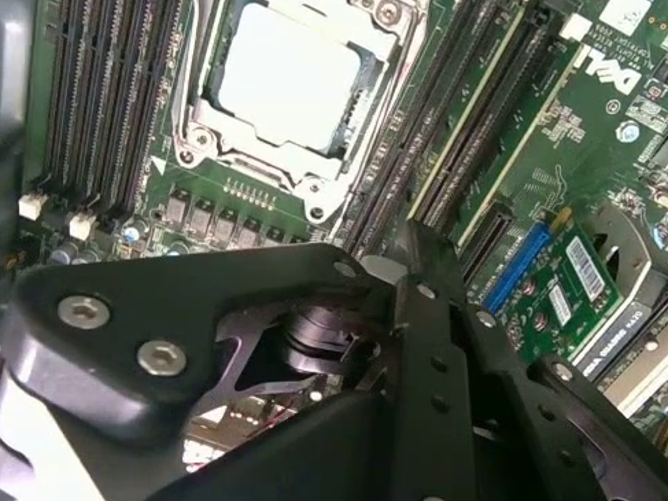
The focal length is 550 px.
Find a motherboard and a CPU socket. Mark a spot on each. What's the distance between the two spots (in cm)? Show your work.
Motherboard: pixel (604, 125), depth ~ 20.2 cm
CPU socket: pixel (302, 47), depth ~ 18.6 cm
Offset in the image plane ~ 11.2 cm
Depth offset = 20.2 - 18.6 = 1.6 cm
Straight-line distance = sqrt(offset in the image plane**2 + depth offset**2) = sqrt(11.2**2 + 1.6**2) = 11.3 cm
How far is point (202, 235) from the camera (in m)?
0.235
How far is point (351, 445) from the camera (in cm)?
7.9
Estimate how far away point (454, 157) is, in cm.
20.9
